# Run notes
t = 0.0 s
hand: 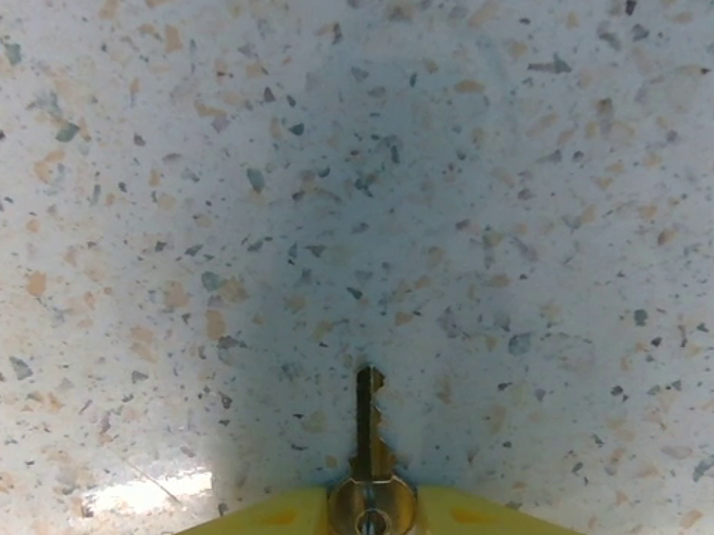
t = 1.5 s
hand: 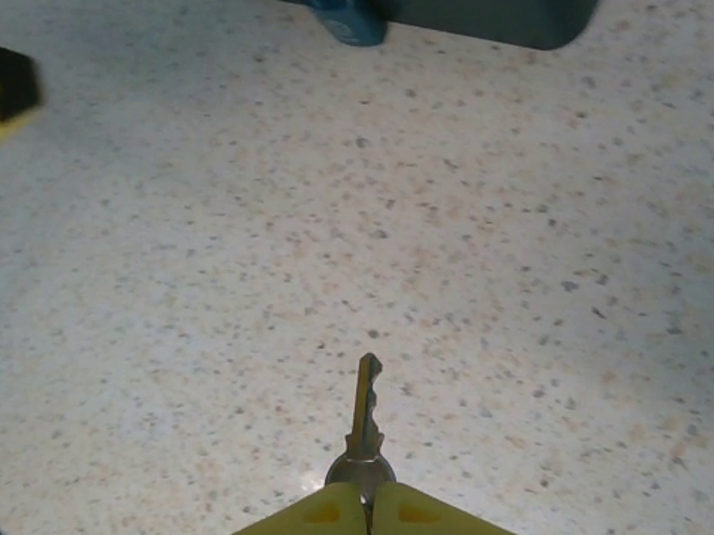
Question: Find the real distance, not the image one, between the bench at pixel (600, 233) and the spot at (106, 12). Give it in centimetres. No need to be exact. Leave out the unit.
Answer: 29

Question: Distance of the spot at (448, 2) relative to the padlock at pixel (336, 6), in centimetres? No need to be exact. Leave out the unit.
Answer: 4

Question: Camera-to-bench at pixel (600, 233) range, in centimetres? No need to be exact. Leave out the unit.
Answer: 18

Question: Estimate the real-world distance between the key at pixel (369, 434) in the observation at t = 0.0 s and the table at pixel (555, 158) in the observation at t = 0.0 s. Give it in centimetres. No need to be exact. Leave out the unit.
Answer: 5

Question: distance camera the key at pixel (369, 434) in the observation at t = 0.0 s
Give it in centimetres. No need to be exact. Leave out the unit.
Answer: 9

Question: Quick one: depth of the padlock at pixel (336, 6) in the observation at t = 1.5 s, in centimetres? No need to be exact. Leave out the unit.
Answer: 21

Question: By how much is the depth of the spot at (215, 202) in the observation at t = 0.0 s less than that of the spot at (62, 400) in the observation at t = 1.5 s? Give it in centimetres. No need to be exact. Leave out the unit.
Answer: 22

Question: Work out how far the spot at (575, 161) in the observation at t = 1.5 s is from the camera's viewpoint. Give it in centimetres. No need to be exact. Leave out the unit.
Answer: 19

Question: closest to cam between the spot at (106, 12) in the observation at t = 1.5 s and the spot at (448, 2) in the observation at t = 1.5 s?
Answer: spot at (448, 2) in the observation at t = 1.5 s

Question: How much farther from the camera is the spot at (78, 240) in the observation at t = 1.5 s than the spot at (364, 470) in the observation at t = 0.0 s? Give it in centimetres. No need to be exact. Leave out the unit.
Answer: 23

